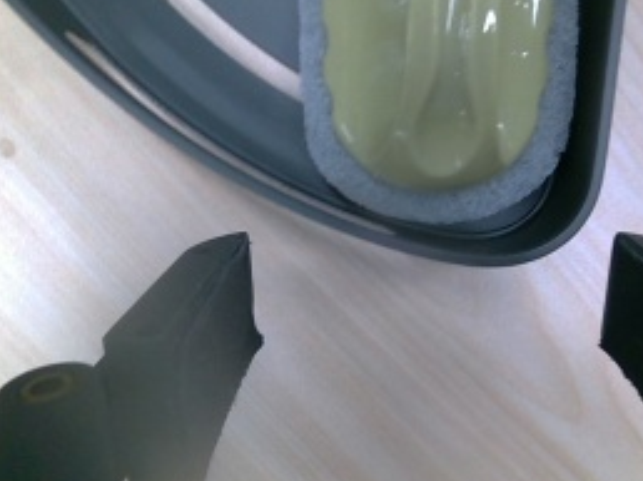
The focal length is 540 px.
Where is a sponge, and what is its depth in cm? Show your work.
Pixel: (422, 185)
Edge pixels: (302, 79), (574, 79)
Apparent size = 574 − 302 = 272 px
Physical size ≈ 7.9 cm
Depth = focal length × physical size / apparent size = 540 × 7.9 / 272 = 15.7 cm
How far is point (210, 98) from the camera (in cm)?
17.9
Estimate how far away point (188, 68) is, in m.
0.18
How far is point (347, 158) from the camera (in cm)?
15.6
